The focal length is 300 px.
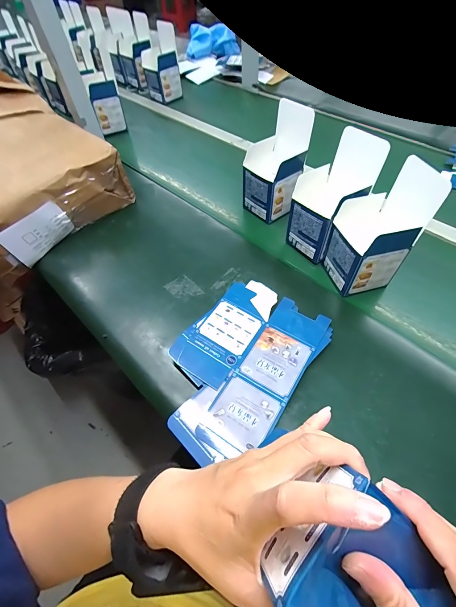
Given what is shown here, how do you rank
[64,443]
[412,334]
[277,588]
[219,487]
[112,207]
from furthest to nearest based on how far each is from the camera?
1. [64,443]
2. [112,207]
3. [412,334]
4. [219,487]
5. [277,588]

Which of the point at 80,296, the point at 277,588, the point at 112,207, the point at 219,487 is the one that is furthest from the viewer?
the point at 112,207

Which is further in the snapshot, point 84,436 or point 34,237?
point 84,436

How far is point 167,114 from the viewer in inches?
35.22

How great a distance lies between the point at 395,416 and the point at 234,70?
110.1 cm

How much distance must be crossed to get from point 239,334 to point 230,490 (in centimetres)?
26.3

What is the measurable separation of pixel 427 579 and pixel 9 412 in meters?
1.392

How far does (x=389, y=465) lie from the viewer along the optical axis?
344 mm

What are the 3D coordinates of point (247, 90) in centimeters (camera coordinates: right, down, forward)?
(6.3, -67.2, 93.7)

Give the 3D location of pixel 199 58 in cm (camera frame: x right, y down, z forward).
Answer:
(-10.1, -86.1, 104.5)

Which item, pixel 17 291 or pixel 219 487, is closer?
pixel 219 487

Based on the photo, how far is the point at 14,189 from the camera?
1.619 ft

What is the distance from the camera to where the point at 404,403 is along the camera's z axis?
1.242ft

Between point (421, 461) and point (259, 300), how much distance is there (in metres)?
0.285

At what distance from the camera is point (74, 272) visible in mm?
547

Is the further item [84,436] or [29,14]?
[84,436]

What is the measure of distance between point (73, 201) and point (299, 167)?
16.30 inches

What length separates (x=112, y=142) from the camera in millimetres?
805

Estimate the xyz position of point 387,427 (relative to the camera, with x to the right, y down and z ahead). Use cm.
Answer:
(19.5, 15.2, 36.5)

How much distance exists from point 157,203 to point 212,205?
118 millimetres

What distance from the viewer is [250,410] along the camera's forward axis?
1.228 feet

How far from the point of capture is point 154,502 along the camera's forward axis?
21.1 cm

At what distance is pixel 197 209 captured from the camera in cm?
62.2
